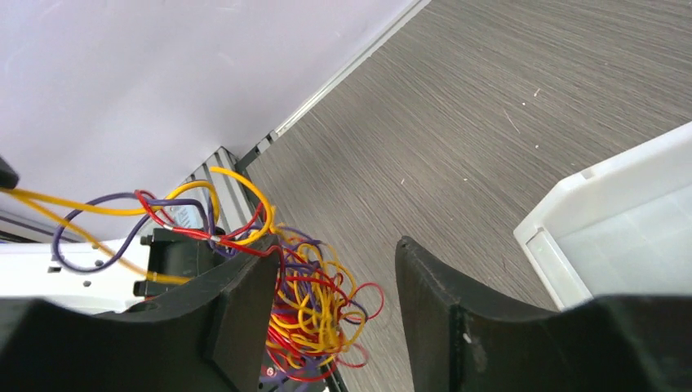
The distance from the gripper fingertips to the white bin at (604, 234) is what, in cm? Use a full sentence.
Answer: The gap between the jaw tips and the white bin at (604, 234) is about 25.0 centimetres.
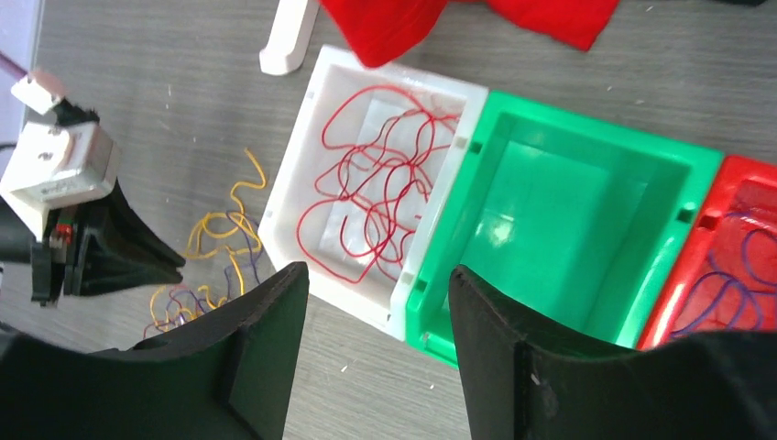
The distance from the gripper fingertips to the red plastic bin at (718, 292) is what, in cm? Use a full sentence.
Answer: The gap between the jaw tips and the red plastic bin at (718, 292) is about 24.1 centimetres.
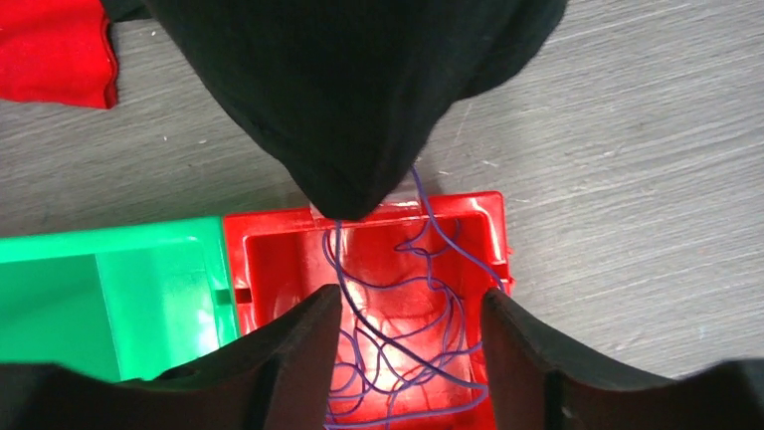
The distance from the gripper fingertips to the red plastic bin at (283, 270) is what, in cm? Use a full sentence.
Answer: The gap between the jaw tips and the red plastic bin at (283, 270) is about 10.0 centimetres.
